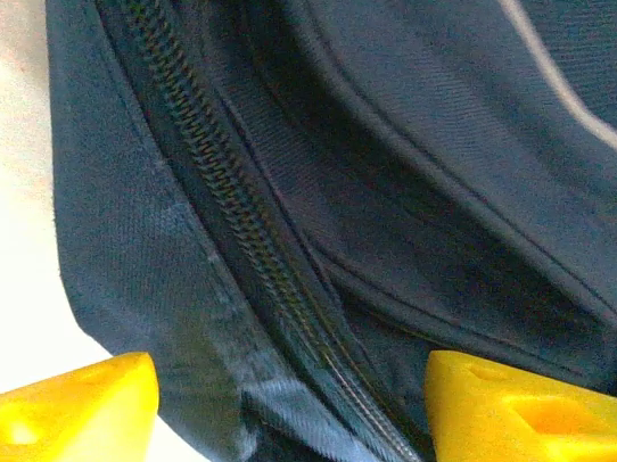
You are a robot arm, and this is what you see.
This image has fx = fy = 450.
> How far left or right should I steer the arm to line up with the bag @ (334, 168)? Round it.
1cm right
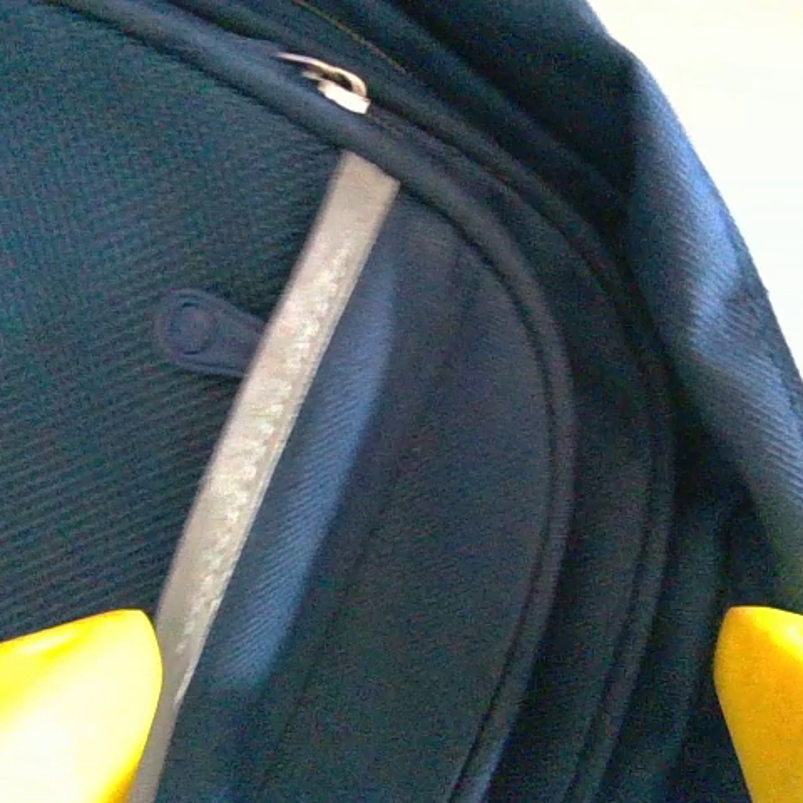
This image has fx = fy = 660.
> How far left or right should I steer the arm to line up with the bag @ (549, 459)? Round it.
2cm right
